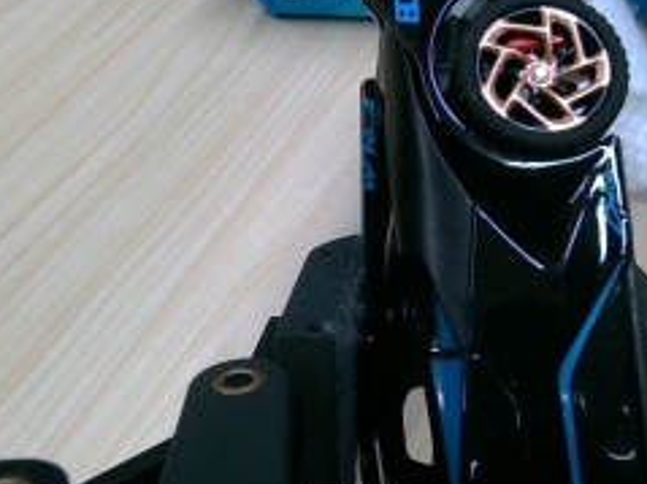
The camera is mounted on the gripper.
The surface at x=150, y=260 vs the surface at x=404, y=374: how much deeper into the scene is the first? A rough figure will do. 159 mm.
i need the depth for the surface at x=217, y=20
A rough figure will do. 317 mm.
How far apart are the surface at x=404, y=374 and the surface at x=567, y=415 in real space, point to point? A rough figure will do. 21 mm.
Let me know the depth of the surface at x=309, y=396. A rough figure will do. 74 mm.
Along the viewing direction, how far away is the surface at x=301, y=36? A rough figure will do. 299 mm.
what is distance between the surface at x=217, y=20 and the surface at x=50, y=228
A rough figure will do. 138 mm.
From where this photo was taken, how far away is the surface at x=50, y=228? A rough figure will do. 255 mm.
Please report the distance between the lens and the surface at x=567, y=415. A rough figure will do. 67 mm.
